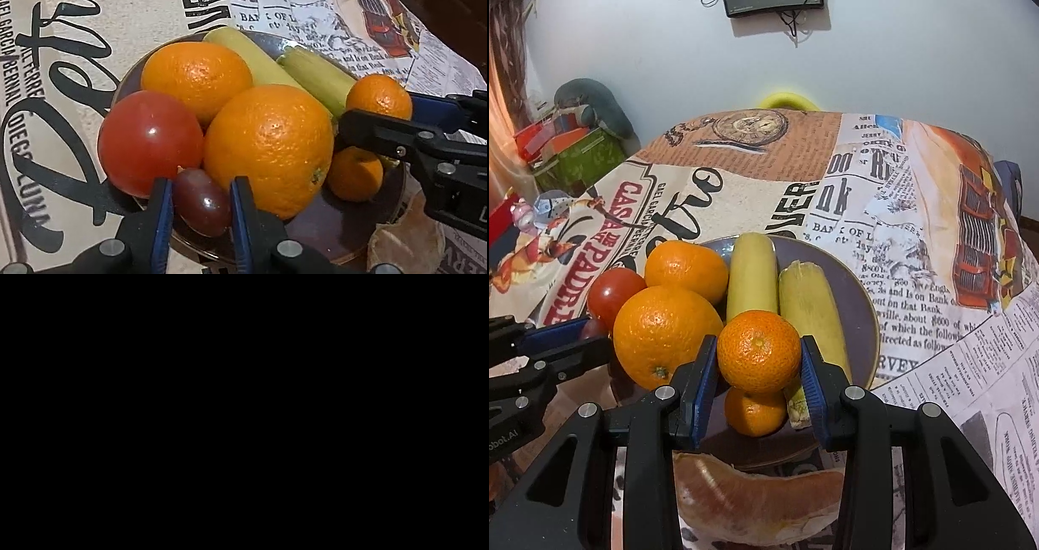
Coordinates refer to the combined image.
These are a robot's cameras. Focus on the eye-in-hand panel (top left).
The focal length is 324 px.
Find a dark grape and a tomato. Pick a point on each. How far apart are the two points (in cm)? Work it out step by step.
Dark grape: pixel (201, 201), depth ≈ 11.3 cm
Tomato: pixel (150, 141), depth ≈ 12.7 cm
Offset in the image plane ≈ 2.9 cm
Depth offset = 12.7 - 11.3 = 1.4 cm
Total distance = sqrt(offset in the image plane^2 + depth offset^2) = sqrt(2.9^2 + 1.4^2) = 3.2 cm
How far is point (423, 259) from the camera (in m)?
0.137
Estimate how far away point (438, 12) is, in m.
1.625
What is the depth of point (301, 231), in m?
0.158
